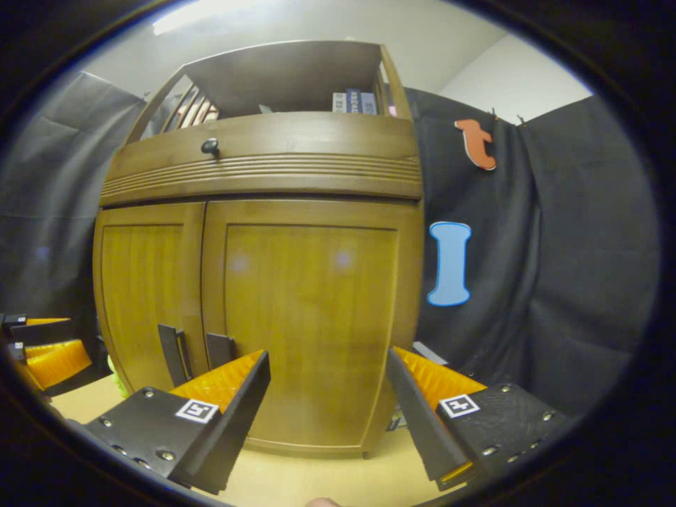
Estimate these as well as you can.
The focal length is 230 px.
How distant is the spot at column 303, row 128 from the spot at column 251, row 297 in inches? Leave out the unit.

10.5

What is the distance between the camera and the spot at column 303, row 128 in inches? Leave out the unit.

10.5

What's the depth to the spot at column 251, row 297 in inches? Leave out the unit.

10.3

